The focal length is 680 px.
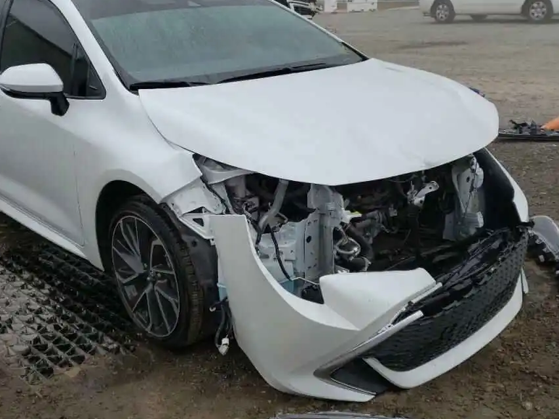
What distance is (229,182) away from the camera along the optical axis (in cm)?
284

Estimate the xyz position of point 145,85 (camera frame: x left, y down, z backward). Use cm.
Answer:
(63, -58, -320)

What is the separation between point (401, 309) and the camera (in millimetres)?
2452

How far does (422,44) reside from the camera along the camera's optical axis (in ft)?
47.1

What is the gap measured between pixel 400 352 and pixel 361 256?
45 cm

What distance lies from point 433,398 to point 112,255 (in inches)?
64.7

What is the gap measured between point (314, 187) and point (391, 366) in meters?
0.77

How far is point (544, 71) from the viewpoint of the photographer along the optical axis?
399 inches

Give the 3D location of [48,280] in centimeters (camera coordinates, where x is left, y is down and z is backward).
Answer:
(138, 42, -409)

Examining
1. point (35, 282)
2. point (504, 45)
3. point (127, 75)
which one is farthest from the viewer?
point (504, 45)

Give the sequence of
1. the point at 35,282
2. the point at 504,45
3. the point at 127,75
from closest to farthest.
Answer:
the point at 127,75
the point at 35,282
the point at 504,45

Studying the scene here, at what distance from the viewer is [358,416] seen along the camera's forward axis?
2571 mm

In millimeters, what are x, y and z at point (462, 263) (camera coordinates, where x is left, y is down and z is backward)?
(-771, 229, -2867)

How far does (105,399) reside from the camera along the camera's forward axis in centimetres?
296

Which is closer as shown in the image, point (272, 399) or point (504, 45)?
point (272, 399)

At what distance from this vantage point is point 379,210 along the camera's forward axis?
301cm

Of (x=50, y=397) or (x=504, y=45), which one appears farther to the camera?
(x=504, y=45)

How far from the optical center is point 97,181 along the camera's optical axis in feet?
10.4

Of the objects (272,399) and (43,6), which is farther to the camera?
(43,6)

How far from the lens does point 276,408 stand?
2846 mm

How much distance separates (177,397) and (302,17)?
2.59 metres

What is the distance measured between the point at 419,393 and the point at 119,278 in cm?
151

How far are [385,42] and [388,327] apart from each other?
13.6m
